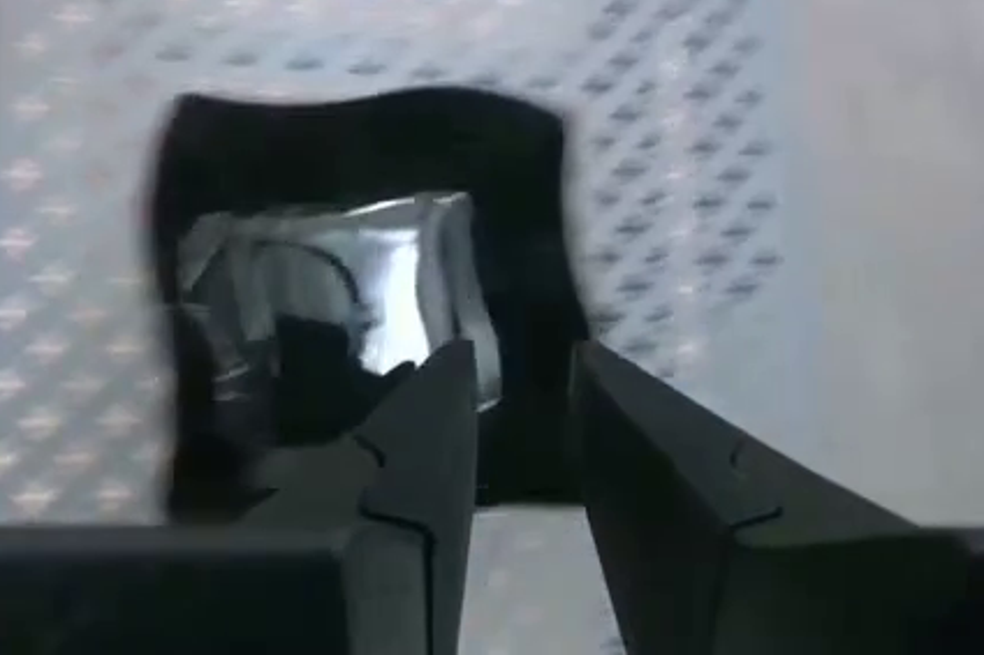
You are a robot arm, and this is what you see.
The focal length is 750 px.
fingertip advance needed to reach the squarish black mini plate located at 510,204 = 8.1 centimeters
